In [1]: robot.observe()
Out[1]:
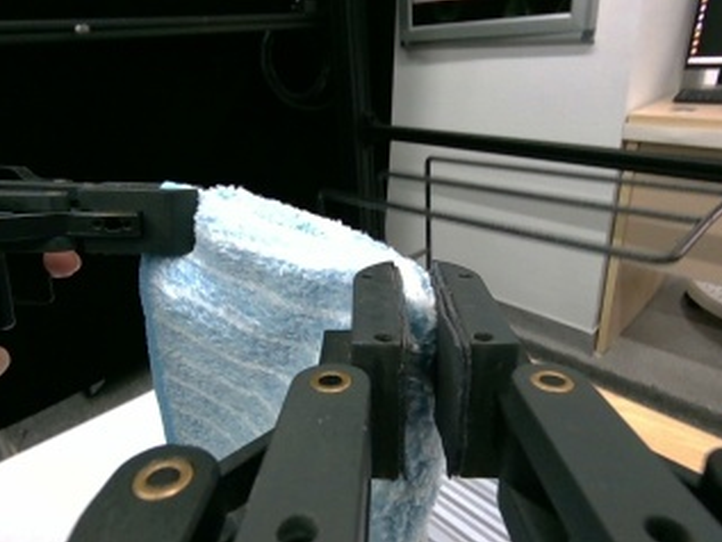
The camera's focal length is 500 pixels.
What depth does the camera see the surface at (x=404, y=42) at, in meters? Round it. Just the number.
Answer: 1.6
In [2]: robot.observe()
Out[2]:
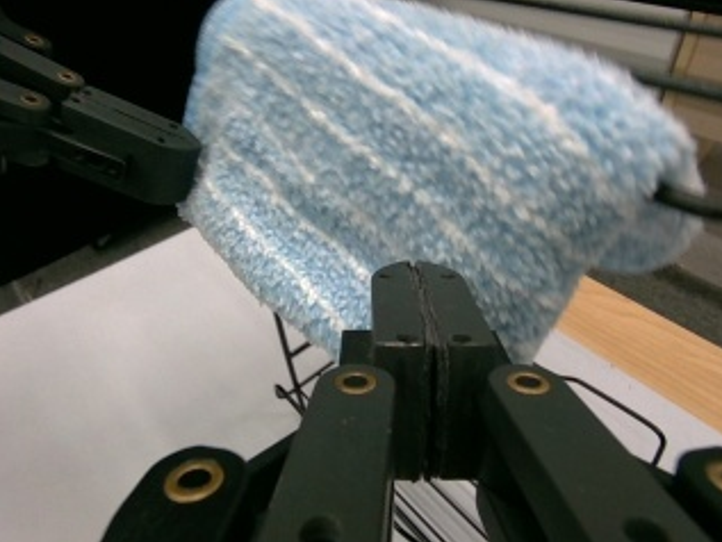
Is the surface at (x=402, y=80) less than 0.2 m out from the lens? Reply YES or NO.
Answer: YES
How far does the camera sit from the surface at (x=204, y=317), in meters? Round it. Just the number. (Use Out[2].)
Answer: 0.4
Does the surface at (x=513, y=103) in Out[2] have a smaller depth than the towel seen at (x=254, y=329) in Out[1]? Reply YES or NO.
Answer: YES
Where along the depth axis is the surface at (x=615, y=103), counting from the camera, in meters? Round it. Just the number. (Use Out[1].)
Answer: 1.2
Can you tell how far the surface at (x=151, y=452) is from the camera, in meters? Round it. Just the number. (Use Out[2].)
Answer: 0.4
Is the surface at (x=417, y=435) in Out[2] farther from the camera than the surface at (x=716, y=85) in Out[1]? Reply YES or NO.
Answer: NO
